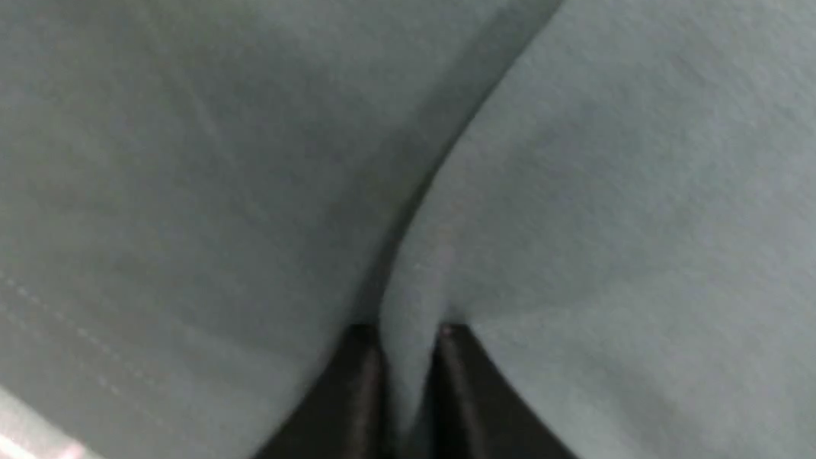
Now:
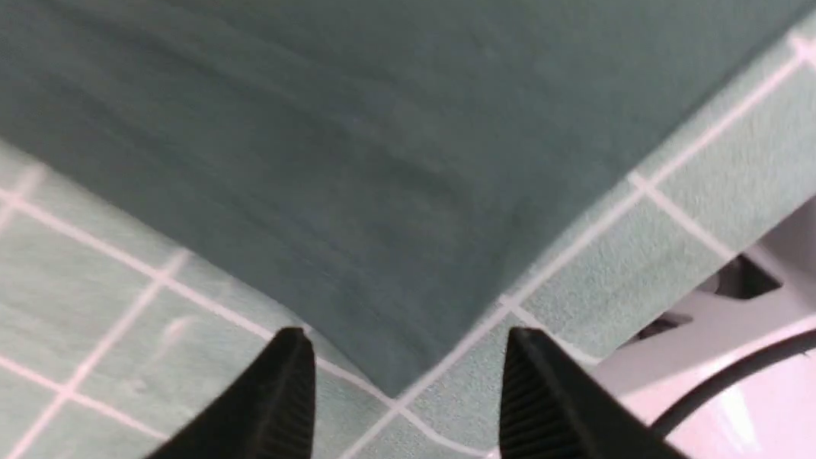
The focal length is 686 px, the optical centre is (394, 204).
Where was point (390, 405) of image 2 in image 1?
out of view
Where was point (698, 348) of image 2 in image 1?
out of view
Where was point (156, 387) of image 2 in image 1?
out of view
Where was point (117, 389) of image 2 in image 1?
out of view
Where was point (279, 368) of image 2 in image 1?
on the gripper
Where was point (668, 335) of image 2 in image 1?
out of view
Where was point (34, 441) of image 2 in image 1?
out of view
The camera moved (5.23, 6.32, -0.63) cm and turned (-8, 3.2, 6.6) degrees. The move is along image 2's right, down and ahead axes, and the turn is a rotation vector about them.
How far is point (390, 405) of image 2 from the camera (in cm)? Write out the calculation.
Same point in image 1: out of view, so can't triangulate
Estimated depth ≈ 20.2 cm
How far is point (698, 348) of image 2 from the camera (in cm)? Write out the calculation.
Same point in image 1: out of view, so can't triangulate
Estimated depth ≈ 26.8 cm
